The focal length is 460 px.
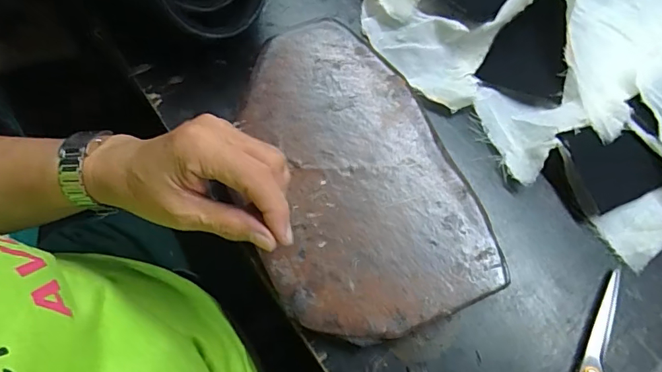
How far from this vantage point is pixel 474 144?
15.77 inches

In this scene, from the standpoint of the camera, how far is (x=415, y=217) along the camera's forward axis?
0.36 m

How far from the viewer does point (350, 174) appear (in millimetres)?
373

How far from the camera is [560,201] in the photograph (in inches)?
15.23

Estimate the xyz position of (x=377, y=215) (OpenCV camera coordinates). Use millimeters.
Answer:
(36, 23, 361)

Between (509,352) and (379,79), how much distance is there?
0.797ft

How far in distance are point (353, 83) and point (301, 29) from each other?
75 millimetres

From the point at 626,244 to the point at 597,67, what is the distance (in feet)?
0.50

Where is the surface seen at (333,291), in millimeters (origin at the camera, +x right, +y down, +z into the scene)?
(2, 78, 341)

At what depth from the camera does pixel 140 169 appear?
0.28 m

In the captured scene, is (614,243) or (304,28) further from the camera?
(304,28)

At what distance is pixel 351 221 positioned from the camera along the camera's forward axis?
359 millimetres

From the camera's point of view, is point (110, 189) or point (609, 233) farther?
point (609, 233)

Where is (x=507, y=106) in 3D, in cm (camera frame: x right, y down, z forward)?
(15.6, -7.0, 41.1)

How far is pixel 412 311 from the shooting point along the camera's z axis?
338mm

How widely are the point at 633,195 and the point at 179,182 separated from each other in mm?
359

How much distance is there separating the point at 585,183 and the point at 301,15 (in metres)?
0.29

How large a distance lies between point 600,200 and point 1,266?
1.382 feet

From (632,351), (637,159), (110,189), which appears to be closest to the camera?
(110,189)

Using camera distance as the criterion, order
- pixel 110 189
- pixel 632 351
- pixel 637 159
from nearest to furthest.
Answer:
pixel 110 189, pixel 632 351, pixel 637 159

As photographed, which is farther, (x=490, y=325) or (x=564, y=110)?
(x=564, y=110)

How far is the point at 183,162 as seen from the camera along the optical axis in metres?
0.26

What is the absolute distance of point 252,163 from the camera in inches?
10.48
